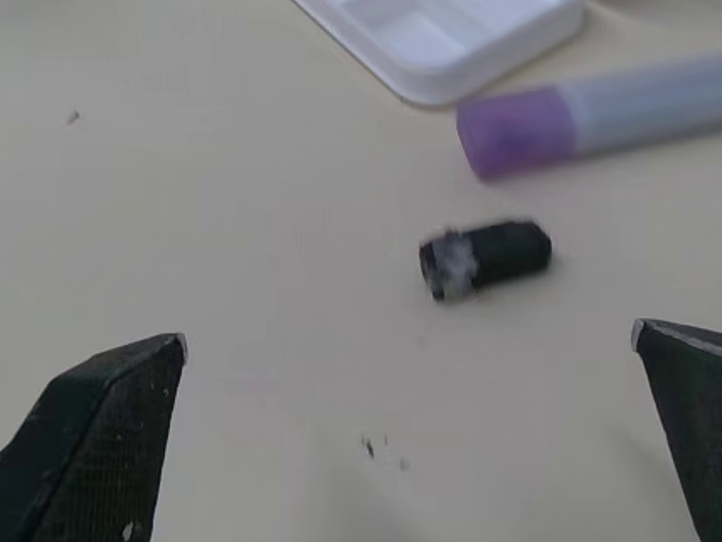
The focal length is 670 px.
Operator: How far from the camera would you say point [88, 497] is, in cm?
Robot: 6.6 cm
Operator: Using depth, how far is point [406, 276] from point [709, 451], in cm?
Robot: 12.5 cm
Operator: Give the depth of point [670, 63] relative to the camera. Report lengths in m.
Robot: 0.230 m
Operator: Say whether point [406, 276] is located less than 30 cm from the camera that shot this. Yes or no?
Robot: Yes
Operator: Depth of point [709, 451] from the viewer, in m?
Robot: 0.083 m
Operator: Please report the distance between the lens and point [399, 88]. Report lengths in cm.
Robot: 24.7 cm
